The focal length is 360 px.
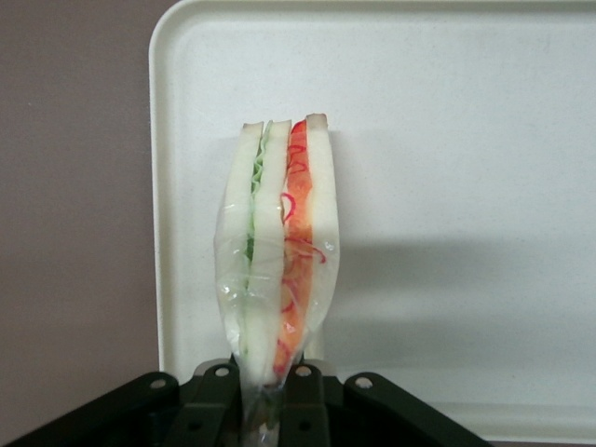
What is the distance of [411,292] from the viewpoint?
0.23 m

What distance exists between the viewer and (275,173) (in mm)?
162

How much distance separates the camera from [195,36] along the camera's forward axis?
0.692ft

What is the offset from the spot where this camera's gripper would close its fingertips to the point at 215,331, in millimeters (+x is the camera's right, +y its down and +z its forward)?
(-43, 14, 69)

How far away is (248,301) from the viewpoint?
0.430 feet

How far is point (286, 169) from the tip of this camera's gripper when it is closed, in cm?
8.0

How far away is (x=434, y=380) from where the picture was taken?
0.772 ft

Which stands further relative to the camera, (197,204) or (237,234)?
(197,204)

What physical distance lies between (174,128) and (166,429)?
168 mm

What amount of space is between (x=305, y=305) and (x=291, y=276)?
0.041 feet

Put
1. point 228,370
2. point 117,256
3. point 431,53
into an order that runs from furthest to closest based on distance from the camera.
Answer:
point 117,256 > point 431,53 > point 228,370

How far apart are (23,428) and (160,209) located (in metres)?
0.18

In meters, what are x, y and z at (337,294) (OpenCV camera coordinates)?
(0.024, 0.042, 0.230)

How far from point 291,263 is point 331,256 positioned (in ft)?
0.06

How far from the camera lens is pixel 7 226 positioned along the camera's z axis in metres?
0.23

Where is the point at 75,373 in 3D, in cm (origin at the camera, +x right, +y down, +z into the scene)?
(-15.3, 9.9, 24.4)

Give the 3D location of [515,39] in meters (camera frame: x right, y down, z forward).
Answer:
(0.126, -0.110, 0.210)

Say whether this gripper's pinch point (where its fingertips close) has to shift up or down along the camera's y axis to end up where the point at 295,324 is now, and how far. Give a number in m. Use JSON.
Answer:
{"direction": "up", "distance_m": 0.018}

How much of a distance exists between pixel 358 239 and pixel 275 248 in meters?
0.10

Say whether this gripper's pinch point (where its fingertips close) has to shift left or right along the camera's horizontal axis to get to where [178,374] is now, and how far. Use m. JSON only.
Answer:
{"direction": "left", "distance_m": 0.068}

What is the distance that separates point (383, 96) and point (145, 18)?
15.0 cm

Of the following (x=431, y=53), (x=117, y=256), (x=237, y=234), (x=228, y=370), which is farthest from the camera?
(x=117, y=256)

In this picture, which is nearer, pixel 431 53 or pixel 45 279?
pixel 431 53

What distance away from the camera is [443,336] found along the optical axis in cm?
23.2

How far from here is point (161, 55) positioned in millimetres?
210

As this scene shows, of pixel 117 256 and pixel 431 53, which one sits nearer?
pixel 431 53

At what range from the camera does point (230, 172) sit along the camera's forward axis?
165 mm
